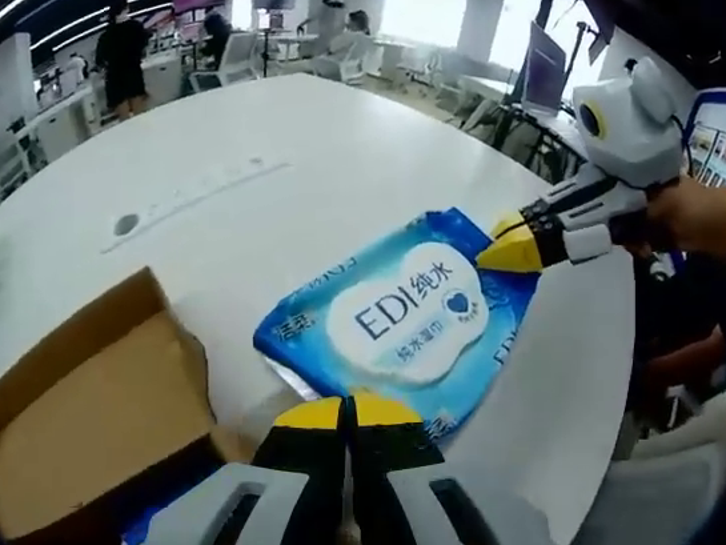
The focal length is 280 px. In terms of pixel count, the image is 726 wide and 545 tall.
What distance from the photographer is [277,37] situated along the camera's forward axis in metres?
2.47

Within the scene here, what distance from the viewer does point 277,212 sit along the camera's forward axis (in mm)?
309

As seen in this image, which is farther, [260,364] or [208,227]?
[208,227]

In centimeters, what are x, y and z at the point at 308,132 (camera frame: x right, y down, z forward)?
(-9.7, -25.6, 46.3)

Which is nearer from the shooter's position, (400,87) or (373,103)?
(373,103)

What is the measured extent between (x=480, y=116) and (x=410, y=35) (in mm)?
3143

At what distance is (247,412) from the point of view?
0.566 ft

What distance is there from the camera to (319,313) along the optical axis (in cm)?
15.0

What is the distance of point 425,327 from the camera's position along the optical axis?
0.15m

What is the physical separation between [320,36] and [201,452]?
11.019 ft

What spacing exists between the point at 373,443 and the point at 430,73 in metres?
4.71

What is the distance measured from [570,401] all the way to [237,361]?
31.3cm

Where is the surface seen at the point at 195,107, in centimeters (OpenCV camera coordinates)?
(-43.3, -43.4, 54.5)

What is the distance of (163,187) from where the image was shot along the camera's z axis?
319mm

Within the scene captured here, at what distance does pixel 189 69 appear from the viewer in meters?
1.91

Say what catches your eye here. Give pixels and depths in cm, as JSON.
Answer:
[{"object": "wipes pack", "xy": [410, 313], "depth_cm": 15.8}]

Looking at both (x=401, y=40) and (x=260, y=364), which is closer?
(x=260, y=364)

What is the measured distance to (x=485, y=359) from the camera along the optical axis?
0.491 ft
